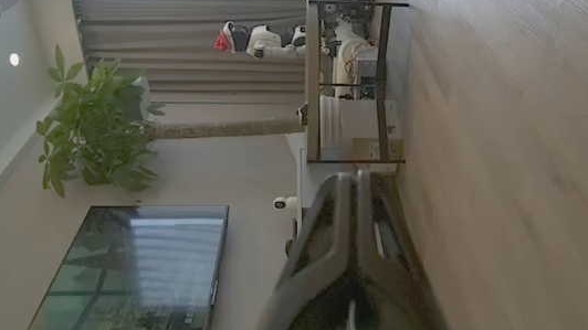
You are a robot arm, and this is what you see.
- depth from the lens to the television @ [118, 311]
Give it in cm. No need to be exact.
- 252 cm.
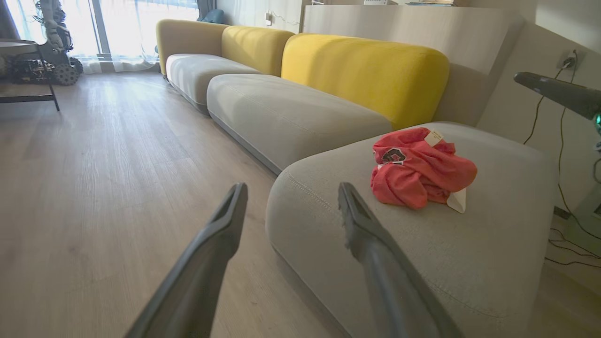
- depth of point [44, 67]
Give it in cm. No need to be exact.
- 209 cm.
